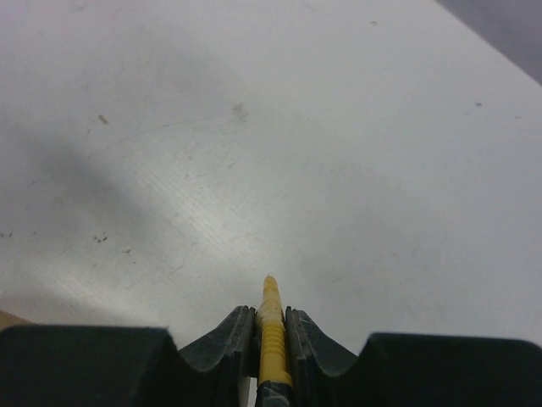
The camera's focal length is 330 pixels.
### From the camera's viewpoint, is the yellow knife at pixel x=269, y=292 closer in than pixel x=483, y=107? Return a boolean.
True

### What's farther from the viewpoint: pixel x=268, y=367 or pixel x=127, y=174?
Pixel x=127, y=174.

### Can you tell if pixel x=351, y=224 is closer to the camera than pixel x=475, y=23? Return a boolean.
True

